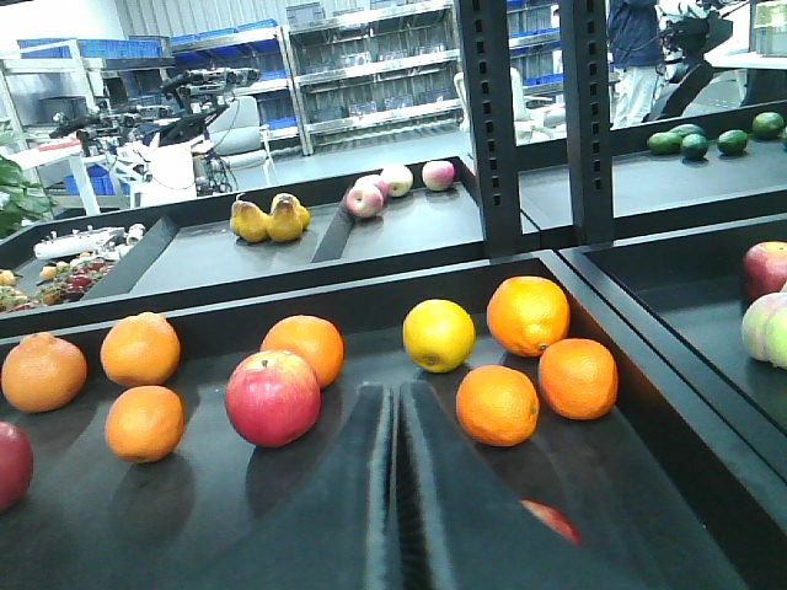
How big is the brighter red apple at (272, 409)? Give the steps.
Physical size ≈ 9.6 cm
Edge pixels: (272, 350), (272, 446)
Size in the image = 446 - 350 = 96 px
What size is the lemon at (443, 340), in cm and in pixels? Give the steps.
Physical size ≈ 8.5 cm
Edge pixels: (412, 309), (464, 361)
Size in the image = sqrt((464 - 412)^2 + (361 - 309)^2) = 74 px
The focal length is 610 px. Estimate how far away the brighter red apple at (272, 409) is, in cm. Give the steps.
Depth = focal length * physical size / size in the image = 610 * 9.6 / 96 = 61.0 cm
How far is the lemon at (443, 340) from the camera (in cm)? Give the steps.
Depth = focal length * physical size / size in the image = 610 * 8.5 / 74 = 70.1 cm
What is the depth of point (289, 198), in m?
1.392
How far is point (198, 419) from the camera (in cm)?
71.2
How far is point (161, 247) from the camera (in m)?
1.465
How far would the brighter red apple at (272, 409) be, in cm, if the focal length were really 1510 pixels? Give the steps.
Depth = focal length * physical size / size in the image = 1510 * 9.6 / 96 = 151.0 cm
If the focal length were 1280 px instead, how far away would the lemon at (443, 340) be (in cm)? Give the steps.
Depth = focal length * physical size / size in the image = 1280 * 8.5 / 74 = 147.0 cm
